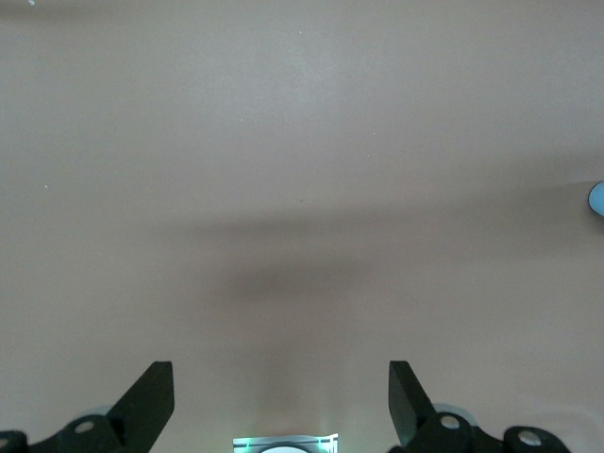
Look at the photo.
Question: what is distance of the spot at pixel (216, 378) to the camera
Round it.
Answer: That's 65 centimetres.

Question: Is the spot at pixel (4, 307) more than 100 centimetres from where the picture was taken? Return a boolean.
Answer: False

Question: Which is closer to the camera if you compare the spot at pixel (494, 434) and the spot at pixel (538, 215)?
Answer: The spot at pixel (538, 215), it seems.

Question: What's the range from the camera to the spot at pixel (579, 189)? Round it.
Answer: The camera is 59 centimetres from the spot at pixel (579, 189).

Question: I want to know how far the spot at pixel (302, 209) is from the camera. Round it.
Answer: About 57 centimetres from the camera.

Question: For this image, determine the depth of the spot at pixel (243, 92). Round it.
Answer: 53 centimetres or so.

